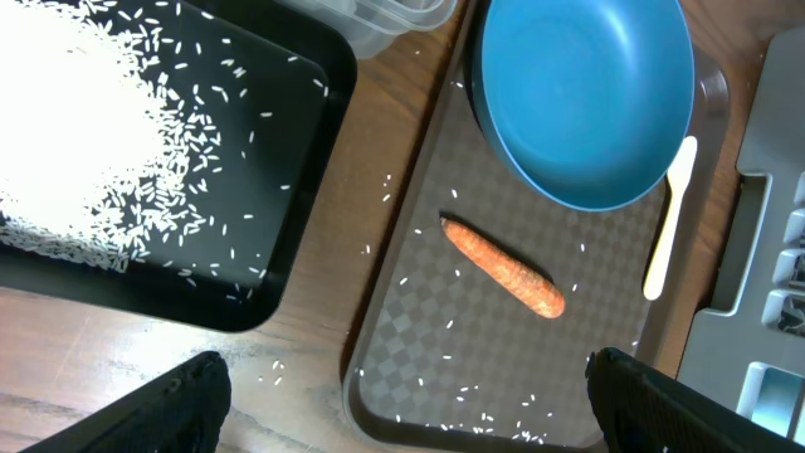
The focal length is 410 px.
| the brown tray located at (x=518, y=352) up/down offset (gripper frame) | Down 178mm. |
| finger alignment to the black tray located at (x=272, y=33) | Left 83mm and up 69mm. |
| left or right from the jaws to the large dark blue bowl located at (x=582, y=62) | Right. |
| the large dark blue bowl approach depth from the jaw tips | 305mm. |
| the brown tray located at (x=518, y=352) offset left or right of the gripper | Right 97mm. |
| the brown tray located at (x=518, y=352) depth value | 349mm. |
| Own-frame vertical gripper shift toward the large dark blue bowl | Up. |
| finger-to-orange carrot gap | 246mm. |
